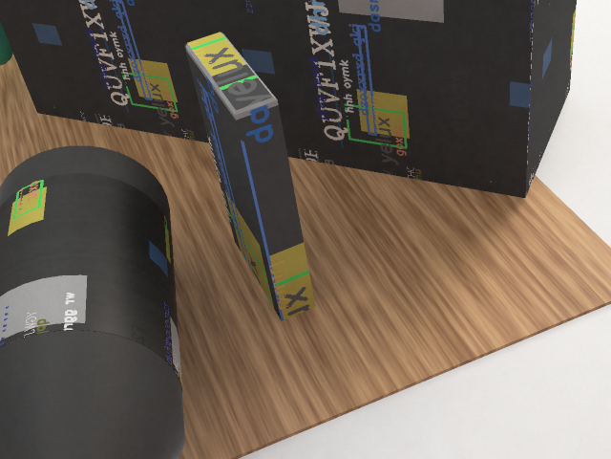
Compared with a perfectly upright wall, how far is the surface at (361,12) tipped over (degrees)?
0
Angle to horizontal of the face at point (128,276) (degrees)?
44
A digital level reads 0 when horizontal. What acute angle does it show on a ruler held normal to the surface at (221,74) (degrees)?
90
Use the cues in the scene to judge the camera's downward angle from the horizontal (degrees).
41
